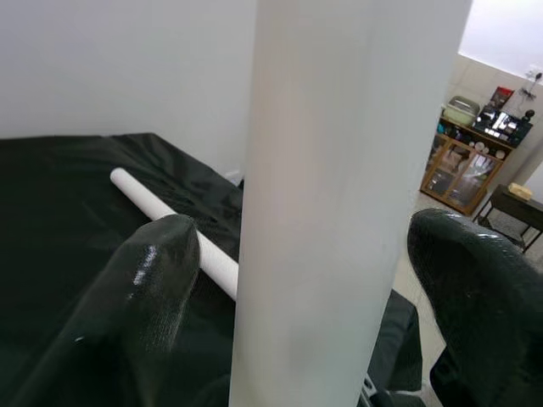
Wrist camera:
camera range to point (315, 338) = 3.2 inches
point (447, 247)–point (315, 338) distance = 1.5 inches
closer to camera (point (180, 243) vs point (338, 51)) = point (338, 51)
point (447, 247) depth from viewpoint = 3.2 inches
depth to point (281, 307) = 3.2 inches
